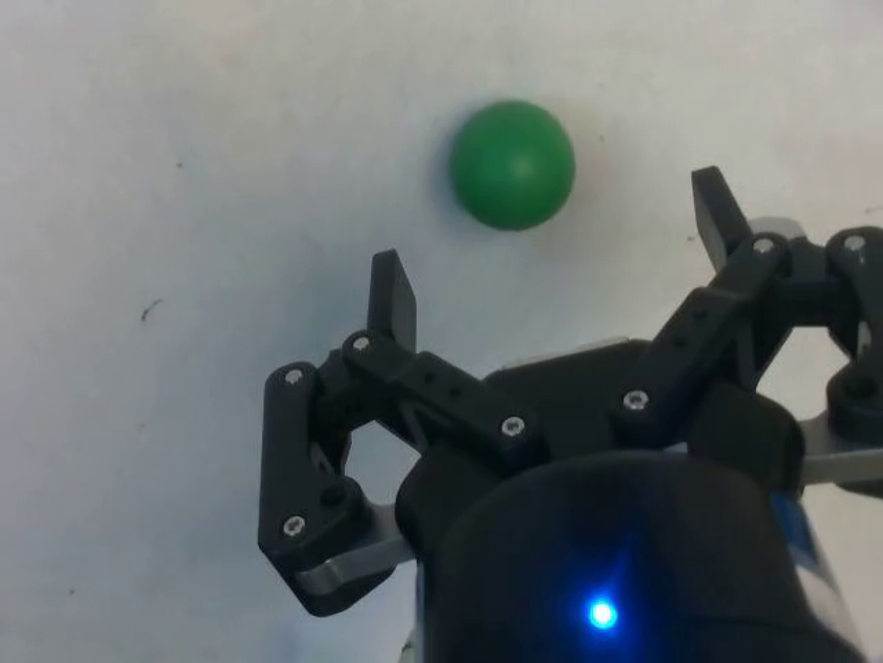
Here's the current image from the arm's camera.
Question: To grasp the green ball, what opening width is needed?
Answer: 4.2 cm

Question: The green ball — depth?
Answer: 27.5 cm

